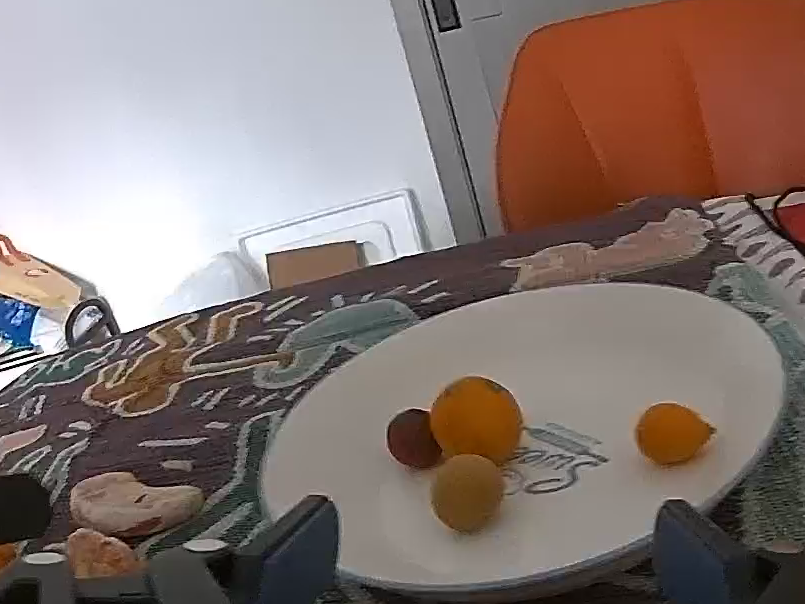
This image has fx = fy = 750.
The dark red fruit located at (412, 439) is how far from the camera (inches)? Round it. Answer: 12 in
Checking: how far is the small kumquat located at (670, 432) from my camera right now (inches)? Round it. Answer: 11 in
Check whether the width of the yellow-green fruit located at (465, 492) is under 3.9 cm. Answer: Yes
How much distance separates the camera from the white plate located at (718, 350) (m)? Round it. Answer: 0.30 m
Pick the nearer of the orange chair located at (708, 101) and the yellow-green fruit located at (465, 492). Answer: The yellow-green fruit
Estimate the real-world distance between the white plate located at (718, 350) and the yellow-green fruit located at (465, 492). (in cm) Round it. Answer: 12 cm
